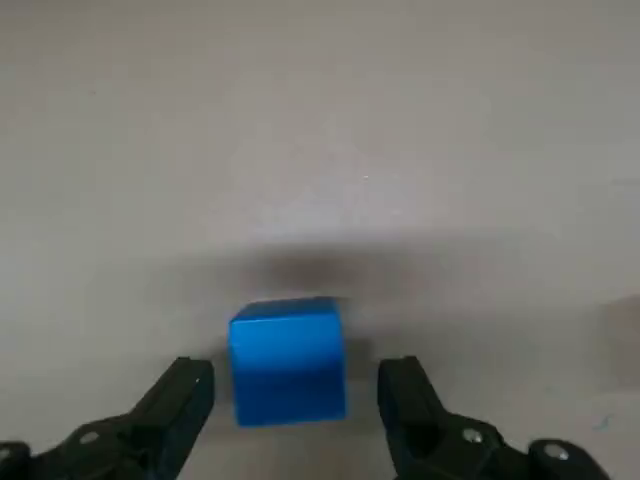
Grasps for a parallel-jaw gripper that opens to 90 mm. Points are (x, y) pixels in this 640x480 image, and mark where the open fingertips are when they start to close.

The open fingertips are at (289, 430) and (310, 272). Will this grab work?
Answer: Yes

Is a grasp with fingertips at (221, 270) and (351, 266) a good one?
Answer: No

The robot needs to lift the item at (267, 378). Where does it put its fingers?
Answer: [[221, 356], [363, 346]]

